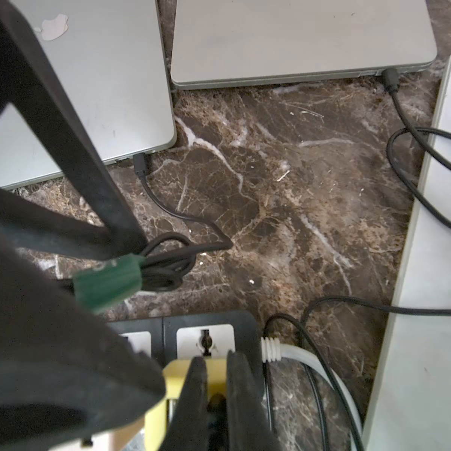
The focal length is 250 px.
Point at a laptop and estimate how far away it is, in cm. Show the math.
Position in the image: (242, 43)
Endpoints: (173, 44), (435, 44)
Apparent size = 435 - 173 = 262 px
Physical size ≈ 21.1 cm
Distance = focal length · physical size / apparent size = 250 · 21.1 / 262 = 20.1 cm
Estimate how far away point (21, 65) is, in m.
0.066
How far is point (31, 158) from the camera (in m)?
0.215
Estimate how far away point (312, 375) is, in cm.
15.8
